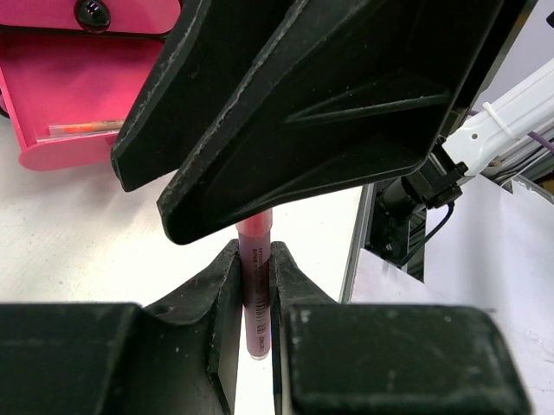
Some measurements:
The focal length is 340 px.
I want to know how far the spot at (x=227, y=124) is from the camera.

7.1 cm

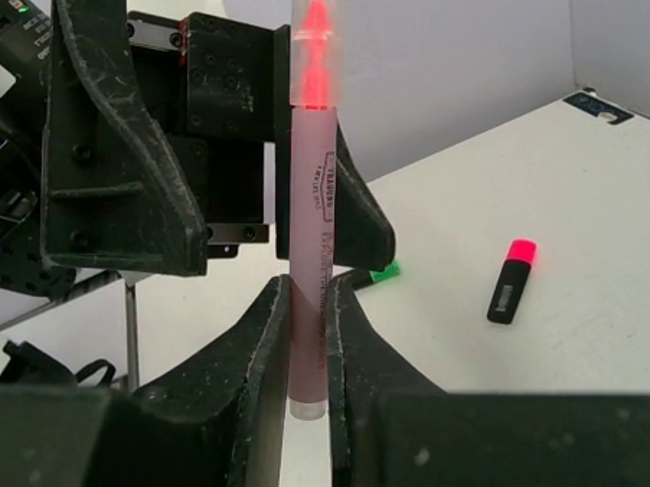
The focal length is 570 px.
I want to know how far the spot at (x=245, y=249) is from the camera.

75.1 cm

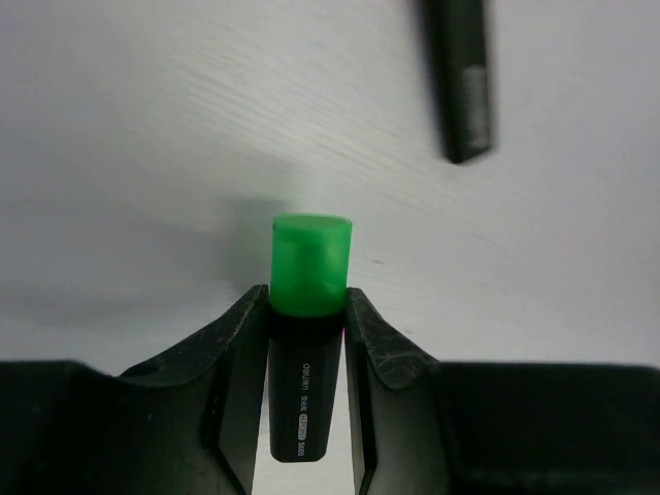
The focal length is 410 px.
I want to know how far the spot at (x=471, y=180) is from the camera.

19.5 cm

